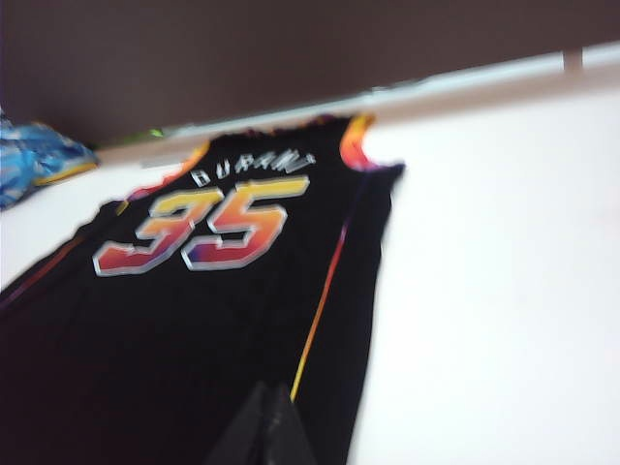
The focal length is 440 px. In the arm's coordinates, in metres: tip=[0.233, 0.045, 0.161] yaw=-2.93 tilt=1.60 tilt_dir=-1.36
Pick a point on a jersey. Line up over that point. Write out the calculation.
Jersey: pixel (216, 283)
Going straight down, the gripper lands: below the picture
Error right in the picture ≈ -0.124 m
Error up in the picture ≈ 0.256 m
Picture right, in the arm's axes = (cos(yaw), sin(yaw)) = (cos(-2.93), sin(-2.93)) = (-0.978, -0.210)
Picture up, in the arm's axes = (-sin(yaw), cos(yaw)) = (0.210, -0.978)
Move = error right · picture right + error up · picture up = -0.124 · (-0.978, -0.210) + 0.256 · (0.210, -0.978) = (0.175, -0.224) m
Target = tip + move = (0.233, 0.045) + (0.175, -0.224) = (0.408, -0.179) m
Distance to move = √(0.175² + (-0.224)²) = 0.284 m
Lined up already (within 0.02 m)? 0.284 ≥ 0.02, so no
